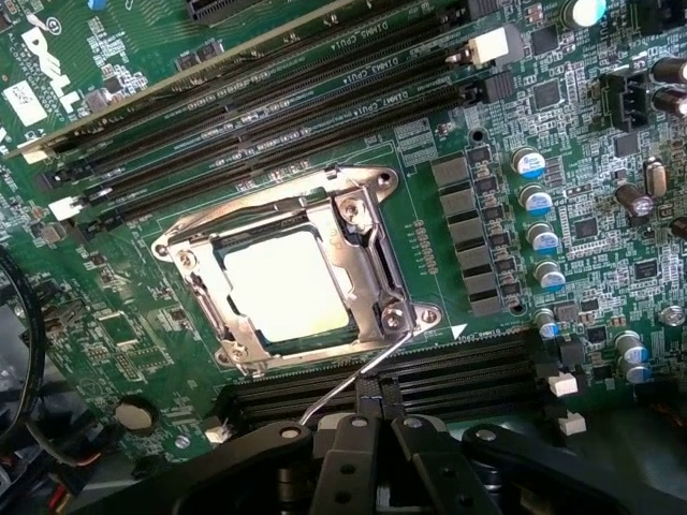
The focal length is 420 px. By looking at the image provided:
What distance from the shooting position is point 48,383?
0.248m

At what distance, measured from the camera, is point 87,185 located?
160mm

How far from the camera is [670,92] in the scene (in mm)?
113

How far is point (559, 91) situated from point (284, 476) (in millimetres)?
128

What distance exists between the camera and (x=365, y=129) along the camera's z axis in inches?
5.24

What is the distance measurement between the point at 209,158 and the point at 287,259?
44 millimetres

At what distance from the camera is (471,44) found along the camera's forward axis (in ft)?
0.347

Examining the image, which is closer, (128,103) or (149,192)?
(128,103)

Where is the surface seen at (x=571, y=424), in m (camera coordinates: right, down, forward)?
(0.083, 0.059, 0.153)

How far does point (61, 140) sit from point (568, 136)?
155 mm

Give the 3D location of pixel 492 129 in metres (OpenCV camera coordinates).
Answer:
(0.046, -0.041, 0.130)

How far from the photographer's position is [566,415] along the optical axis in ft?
0.496

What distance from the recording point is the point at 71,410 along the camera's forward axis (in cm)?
25.8

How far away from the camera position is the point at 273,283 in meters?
0.159

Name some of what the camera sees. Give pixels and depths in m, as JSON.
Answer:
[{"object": "cpu", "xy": [287, 288], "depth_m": 0.158}, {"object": "motherboard", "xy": [602, 193], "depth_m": 0.133}]

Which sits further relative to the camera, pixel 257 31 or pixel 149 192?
pixel 149 192

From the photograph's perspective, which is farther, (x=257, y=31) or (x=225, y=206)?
(x=225, y=206)

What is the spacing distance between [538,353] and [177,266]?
13.8 centimetres
